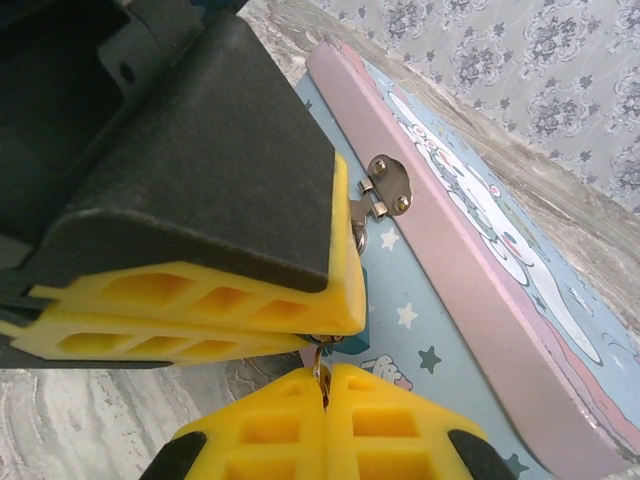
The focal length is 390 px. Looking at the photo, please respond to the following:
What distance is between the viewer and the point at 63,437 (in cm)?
13.7

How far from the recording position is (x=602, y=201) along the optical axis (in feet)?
1.401

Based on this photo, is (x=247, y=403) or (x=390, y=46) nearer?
(x=247, y=403)

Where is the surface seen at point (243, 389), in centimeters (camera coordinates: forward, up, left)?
(16.9, -6.5, 3.4)

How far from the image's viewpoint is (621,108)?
0.397 meters

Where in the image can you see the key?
(319, 367)

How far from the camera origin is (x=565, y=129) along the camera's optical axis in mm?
432

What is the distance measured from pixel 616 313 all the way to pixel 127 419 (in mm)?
341

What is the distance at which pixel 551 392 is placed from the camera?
8.5 centimetres

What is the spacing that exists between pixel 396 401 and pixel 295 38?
1.463 feet

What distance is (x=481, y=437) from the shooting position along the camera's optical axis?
0.202 ft

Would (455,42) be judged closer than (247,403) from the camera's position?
No

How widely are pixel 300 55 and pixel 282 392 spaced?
0.402 m

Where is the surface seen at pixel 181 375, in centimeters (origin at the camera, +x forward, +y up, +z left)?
(16.4, -5.7, 5.9)

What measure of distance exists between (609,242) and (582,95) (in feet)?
0.524

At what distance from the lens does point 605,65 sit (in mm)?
390

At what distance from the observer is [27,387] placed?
143 millimetres

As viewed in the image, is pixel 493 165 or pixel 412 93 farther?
pixel 412 93
